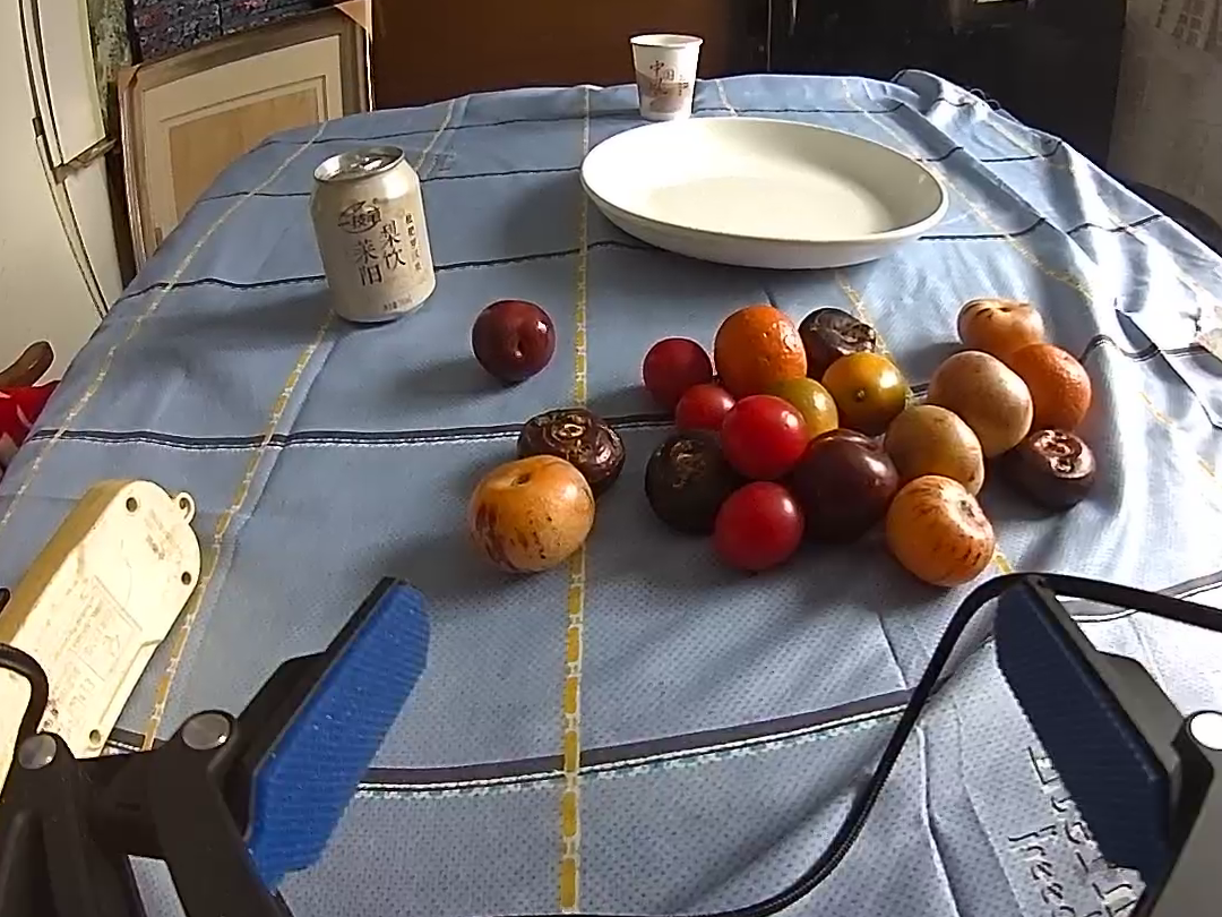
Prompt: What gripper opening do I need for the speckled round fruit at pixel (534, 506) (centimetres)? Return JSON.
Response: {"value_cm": 4.3}

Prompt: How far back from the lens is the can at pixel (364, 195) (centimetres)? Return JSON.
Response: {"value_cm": 32.3}

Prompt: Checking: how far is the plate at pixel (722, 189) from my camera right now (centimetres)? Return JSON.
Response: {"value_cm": 51.8}

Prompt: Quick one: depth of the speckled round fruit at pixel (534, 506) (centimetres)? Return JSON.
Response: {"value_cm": 22.3}

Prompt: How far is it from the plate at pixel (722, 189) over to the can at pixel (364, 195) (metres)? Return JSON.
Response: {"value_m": 0.277}

